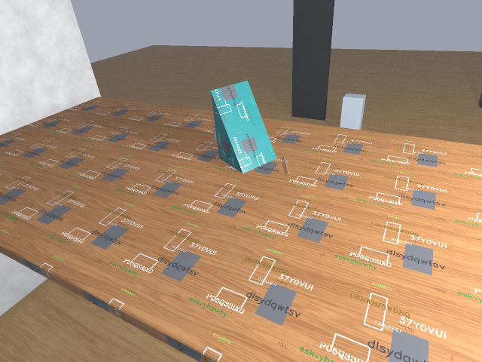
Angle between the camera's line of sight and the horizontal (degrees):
33 degrees
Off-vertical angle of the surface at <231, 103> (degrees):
31 degrees
